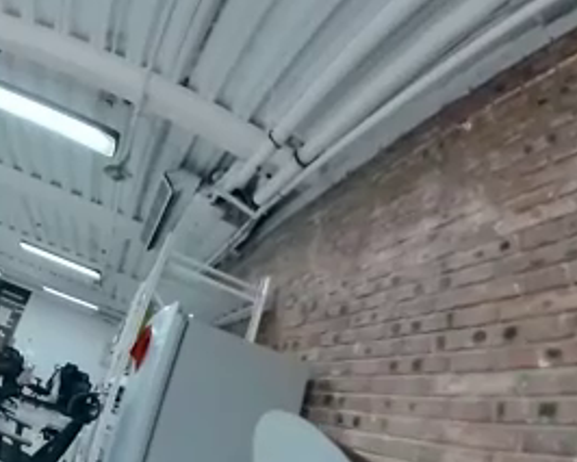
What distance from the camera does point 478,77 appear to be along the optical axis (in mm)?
1207

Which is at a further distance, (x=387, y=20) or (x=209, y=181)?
(x=209, y=181)

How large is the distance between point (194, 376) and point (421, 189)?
3.382ft

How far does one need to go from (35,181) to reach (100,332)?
3.208m

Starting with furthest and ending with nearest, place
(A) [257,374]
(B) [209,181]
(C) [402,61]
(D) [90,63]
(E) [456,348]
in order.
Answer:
(B) [209,181] → (D) [90,63] → (C) [402,61] → (A) [257,374] → (E) [456,348]

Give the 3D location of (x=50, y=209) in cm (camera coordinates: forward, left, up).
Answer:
(351.1, 291.1, 39.6)

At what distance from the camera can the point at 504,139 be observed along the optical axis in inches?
38.56

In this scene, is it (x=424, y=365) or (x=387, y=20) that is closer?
(x=424, y=365)

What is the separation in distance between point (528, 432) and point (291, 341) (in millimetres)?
1048

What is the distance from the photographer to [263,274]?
2.111m

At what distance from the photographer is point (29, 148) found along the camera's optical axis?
2590mm

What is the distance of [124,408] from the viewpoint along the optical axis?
949mm

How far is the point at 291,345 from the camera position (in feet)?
4.641

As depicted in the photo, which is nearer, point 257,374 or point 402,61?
point 257,374

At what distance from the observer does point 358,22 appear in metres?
1.476

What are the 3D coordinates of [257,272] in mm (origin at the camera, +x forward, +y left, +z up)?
(2230, 215, -280)

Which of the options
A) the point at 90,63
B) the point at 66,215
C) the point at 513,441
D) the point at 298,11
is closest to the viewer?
the point at 513,441

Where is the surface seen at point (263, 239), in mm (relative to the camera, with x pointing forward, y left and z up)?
(2425, 183, -61)

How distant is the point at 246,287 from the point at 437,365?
1156 mm

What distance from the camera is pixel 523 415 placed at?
0.540 m

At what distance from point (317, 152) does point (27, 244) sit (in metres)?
4.452

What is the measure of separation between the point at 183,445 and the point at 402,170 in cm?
131.8

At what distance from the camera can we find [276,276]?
1912mm
